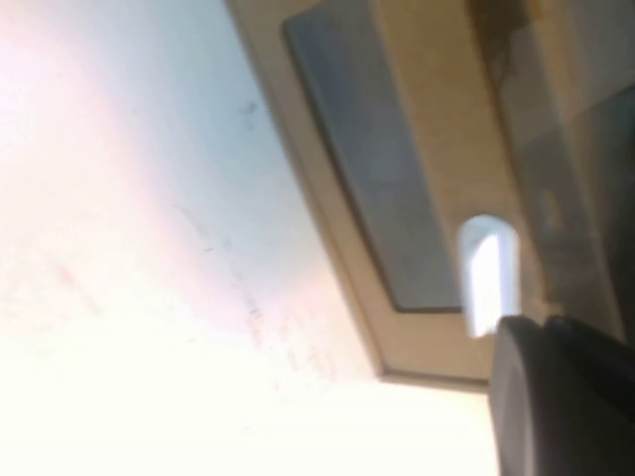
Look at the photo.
Input: Please give distance of pixel 136,261 from pixel 468,458. I need it in cm. Return JSON.
Output: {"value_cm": 32.5}
Input: Check which of pixel 136,261 and pixel 338,311 is farther from the camera. Return JSON.
Output: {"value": "pixel 338,311"}
Input: I need to know: is pixel 468,458 over 82 centimeters from the camera? Return JSON.
Output: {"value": false}
Input: I want to know how far pixel 117,286 is from the camera. I need it in cm. Return JSON.
Output: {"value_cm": 27.9}
Input: From the camera, how far is pixel 121,326 in cm? Return JSON.
Output: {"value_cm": 27.9}
Input: How far do you reckon pixel 117,286 is from pixel 338,311 in cm? Return JSON.
Output: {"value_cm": 15.4}
